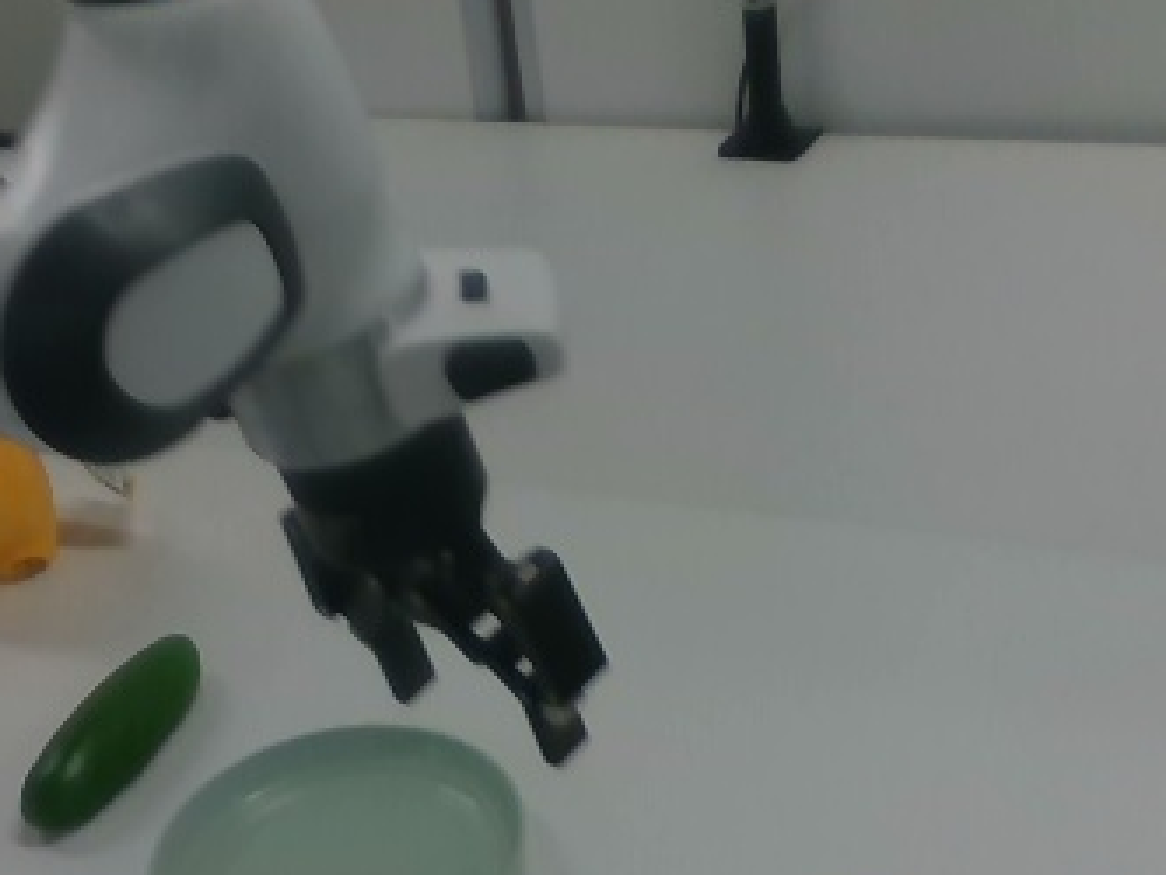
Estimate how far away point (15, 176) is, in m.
0.67
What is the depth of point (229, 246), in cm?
67.5
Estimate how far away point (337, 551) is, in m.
0.81
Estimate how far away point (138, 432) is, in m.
0.68
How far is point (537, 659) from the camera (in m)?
0.81
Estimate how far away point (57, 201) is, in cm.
65.7
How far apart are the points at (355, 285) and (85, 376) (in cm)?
11.7
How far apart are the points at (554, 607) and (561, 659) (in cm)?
2.9
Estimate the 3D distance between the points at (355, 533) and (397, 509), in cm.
2.0
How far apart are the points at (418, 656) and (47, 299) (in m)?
0.32
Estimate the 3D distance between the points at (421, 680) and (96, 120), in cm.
33.7
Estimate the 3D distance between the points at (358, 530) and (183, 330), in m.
0.14
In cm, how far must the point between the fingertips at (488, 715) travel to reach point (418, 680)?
4.4
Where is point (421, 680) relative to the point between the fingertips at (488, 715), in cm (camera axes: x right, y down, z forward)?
-2.9, -1.3, 3.0
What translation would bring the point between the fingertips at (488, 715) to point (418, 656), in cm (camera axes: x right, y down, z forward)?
-3.0, -2.4, 2.5
